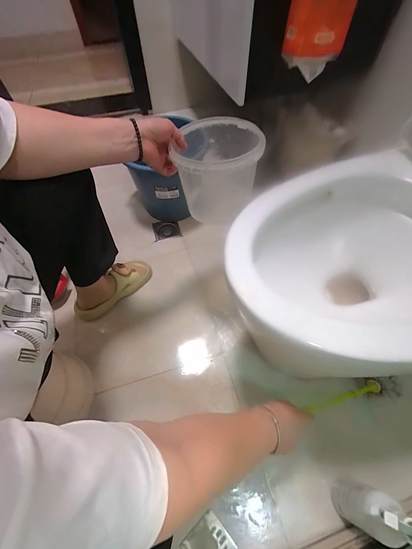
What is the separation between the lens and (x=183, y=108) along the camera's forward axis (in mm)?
1385

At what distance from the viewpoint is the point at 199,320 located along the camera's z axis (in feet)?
2.415

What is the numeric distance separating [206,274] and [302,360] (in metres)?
0.389

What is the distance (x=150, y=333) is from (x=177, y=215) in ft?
1.510

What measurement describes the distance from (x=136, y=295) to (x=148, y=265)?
115 millimetres

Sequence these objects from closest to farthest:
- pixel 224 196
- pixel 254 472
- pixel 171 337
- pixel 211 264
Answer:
1. pixel 224 196
2. pixel 254 472
3. pixel 171 337
4. pixel 211 264

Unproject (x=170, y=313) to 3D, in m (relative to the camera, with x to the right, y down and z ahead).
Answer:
(-0.113, 0.125, 0.751)

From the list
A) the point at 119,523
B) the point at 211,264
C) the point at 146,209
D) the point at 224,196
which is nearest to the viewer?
the point at 119,523

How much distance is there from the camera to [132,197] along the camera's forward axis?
0.988 m

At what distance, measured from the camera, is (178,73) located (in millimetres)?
1211

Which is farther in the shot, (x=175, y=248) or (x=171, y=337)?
(x=175, y=248)

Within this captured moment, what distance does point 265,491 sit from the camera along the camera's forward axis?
508mm

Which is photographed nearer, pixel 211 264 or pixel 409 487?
pixel 409 487

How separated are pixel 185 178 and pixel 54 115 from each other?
0.219m

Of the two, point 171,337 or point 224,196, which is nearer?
point 224,196

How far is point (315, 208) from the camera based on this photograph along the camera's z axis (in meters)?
0.524

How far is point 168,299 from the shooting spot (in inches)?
30.58

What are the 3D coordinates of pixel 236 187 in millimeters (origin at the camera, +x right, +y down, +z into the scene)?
(57, -162, 443)

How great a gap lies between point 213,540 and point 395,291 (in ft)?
2.026

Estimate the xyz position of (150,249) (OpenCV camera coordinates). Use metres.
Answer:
(-0.206, -0.095, 0.889)

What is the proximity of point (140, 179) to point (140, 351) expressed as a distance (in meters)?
0.576

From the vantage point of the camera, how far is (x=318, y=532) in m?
0.467

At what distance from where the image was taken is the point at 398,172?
0.452 m
